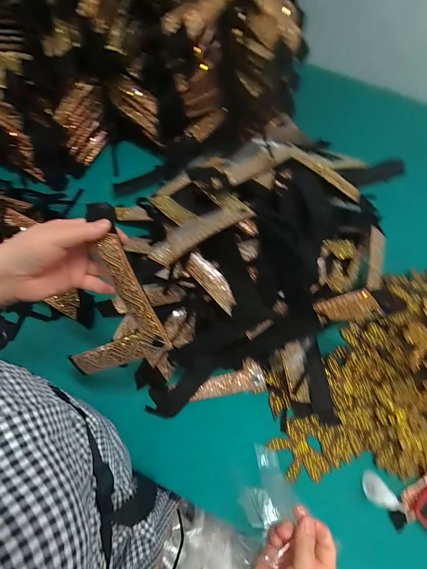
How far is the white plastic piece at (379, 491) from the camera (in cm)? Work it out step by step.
Edge pixels: (366, 470), (400, 510)
Actual size ≈ 7.2 cm
Size in pixels = √((400 - 366)² + (510 - 470)²) = 52 px
Focal length ≈ 270 px
Distance from the camera = focal length × actual size / size in pixels = 270 × 7.2 / 52 = 37.4 cm
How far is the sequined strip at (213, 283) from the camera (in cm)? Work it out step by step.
Edge pixels: (189, 257), (234, 305)
Actual size ≈ 9.0 cm
Size in pixels = √((234 - 189)² + (305 - 257)²) = 66 px
Distance from the camera = focal length × actual size / size in pixels = 270 × 9.0 / 66 = 36.8 cm
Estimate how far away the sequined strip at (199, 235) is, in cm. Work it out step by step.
Edge pixels: (153, 261), (240, 210)
Actual size ≈ 13.4 cm
Size in pixels = √((240 - 153)² + (261 - 210)²) = 101 px
Distance from the camera = focal length × actual size / size in pixels = 270 × 13.4 / 101 = 35.8 cm
